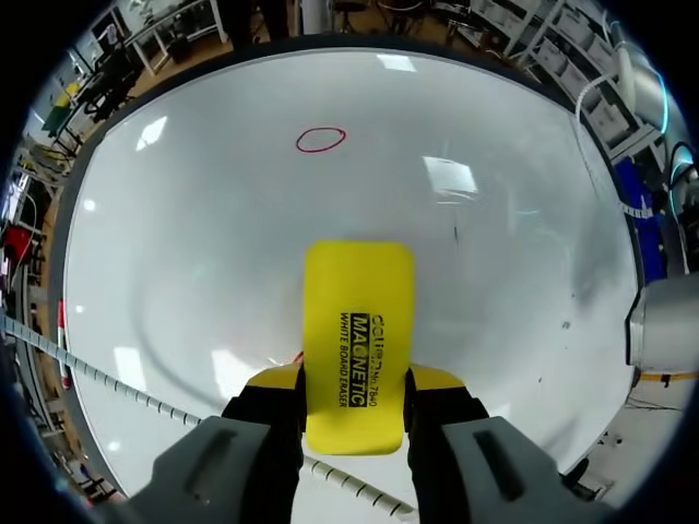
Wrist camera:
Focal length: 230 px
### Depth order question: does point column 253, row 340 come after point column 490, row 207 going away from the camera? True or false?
False.

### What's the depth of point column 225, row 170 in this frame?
13.8 cm.

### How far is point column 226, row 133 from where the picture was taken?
14.4 cm.

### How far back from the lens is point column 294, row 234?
13.3 cm.

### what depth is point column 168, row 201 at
13.1 cm.

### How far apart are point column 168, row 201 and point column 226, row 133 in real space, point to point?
7.2 cm.

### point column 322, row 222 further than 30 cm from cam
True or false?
False.

